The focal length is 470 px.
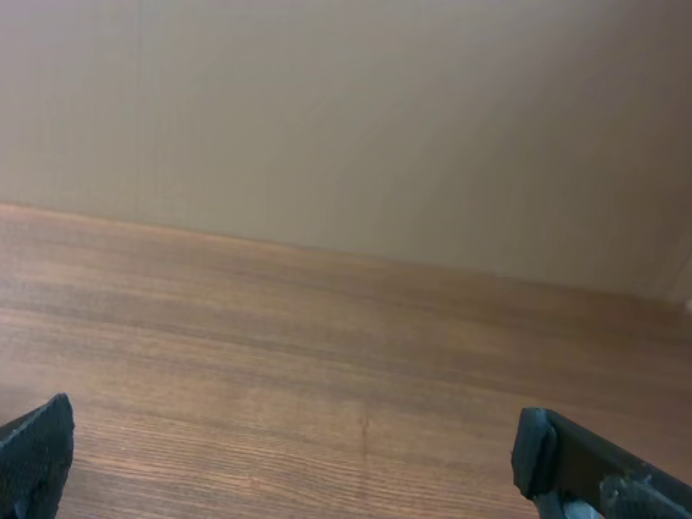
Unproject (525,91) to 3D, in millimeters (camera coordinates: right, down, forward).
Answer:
(209, -198, 570)

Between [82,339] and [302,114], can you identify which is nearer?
[82,339]

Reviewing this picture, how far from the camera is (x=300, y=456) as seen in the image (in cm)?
31.8

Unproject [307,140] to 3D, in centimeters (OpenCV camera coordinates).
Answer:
(-4.9, -14.7, 57.7)

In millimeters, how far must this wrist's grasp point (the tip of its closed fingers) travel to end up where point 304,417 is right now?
271

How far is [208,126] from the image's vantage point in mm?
562

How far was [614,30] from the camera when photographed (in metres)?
0.549

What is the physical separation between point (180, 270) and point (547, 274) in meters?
0.489

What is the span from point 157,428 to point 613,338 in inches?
19.74

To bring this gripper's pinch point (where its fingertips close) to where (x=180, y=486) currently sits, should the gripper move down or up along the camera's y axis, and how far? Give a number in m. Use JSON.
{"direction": "down", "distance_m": 0.105}

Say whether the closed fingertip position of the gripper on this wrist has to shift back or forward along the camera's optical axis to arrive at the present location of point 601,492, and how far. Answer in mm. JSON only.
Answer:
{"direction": "back", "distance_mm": 18}

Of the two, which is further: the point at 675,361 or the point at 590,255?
the point at 590,255

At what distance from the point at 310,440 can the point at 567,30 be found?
20.38 inches

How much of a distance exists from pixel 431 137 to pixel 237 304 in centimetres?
31.2

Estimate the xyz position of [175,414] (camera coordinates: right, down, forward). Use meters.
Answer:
(-0.124, 0.112, 0.327)

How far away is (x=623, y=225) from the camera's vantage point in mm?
648

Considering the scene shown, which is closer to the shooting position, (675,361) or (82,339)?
(82,339)

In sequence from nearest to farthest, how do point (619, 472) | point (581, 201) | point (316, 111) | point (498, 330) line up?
point (619, 472) < point (498, 330) < point (316, 111) < point (581, 201)

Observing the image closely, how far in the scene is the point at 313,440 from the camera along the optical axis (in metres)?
0.332

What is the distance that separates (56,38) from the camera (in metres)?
0.510

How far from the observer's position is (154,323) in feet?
1.366

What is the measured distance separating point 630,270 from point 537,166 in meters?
0.211

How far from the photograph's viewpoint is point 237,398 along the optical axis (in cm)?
35.5

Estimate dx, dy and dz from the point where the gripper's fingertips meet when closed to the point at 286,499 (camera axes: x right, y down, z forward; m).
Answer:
(-0.028, 0.114, 0.192)

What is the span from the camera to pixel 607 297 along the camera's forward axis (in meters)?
0.669

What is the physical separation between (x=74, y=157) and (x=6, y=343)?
0.302 m

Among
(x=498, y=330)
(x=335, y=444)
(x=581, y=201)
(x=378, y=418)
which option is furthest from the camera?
(x=581, y=201)
